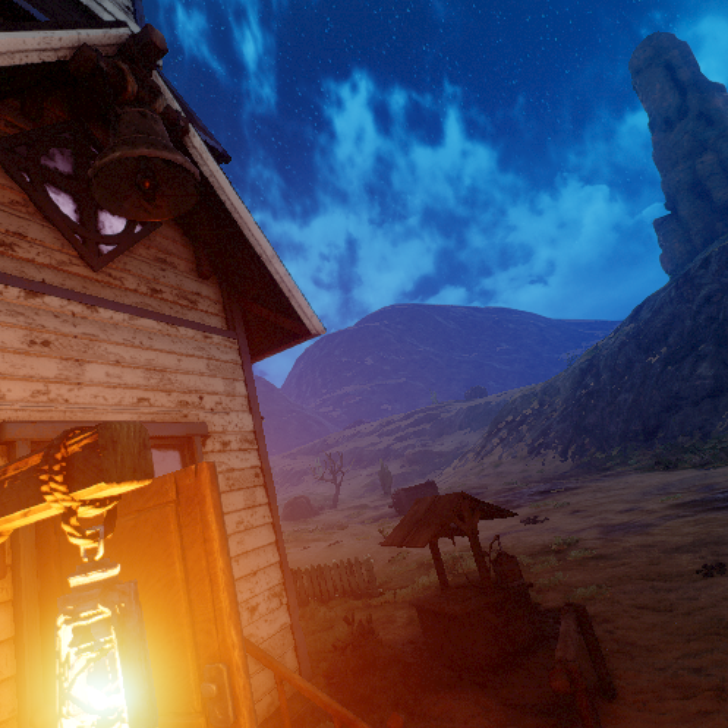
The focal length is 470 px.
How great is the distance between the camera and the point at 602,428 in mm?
36580

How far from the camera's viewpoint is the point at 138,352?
4483 mm

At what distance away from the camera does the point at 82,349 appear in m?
3.95

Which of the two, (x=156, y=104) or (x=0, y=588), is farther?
(x=156, y=104)

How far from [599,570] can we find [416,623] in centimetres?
397

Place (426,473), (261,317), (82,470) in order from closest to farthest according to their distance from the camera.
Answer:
(82,470), (261,317), (426,473)

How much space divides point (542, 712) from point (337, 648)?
4367mm

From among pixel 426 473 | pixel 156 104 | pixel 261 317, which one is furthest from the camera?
pixel 426 473

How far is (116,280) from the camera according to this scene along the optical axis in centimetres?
459

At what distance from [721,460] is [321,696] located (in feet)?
79.5

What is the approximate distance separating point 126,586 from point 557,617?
28.9ft

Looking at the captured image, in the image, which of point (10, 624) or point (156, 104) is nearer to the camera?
point (10, 624)

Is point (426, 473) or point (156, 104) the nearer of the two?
point (156, 104)

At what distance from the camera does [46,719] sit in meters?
2.76

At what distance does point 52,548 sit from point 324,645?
768 centimetres

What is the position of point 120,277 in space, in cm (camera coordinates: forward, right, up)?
(466, -250, 89)

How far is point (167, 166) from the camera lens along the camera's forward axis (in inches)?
177

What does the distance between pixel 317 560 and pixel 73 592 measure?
772 inches

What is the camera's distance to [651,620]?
709 cm

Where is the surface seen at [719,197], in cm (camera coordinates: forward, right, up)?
(4832, 3563, 1691)

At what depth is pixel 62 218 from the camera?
421 centimetres

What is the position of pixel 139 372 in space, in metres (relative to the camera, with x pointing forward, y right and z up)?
(4.42, -2.17, -0.08)

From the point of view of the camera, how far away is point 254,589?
4848 millimetres
